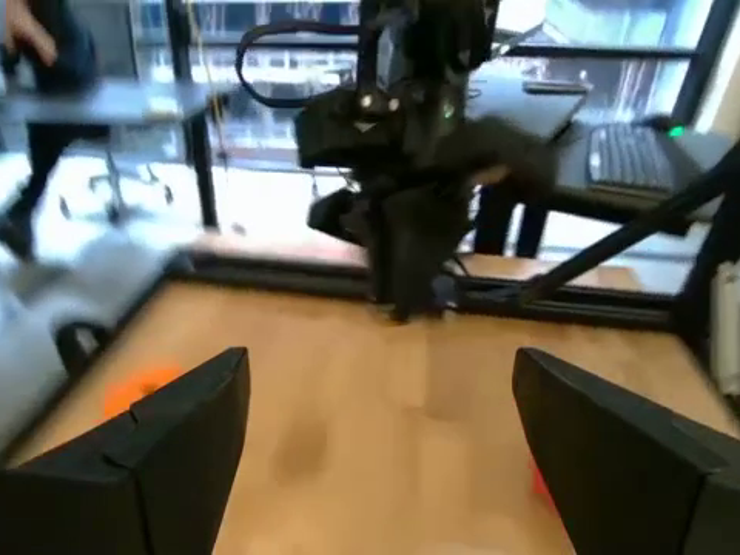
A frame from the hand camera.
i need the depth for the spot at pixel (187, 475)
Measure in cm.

7.1 cm.

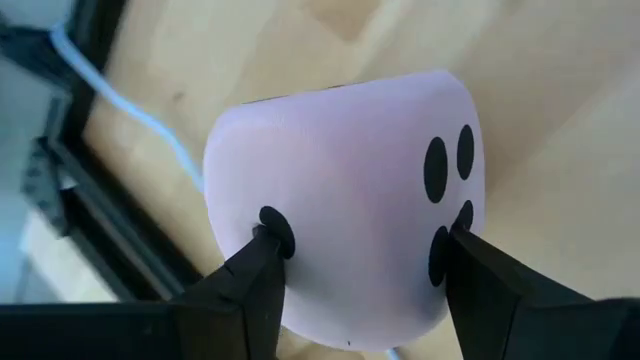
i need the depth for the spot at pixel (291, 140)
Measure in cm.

7.6 cm.

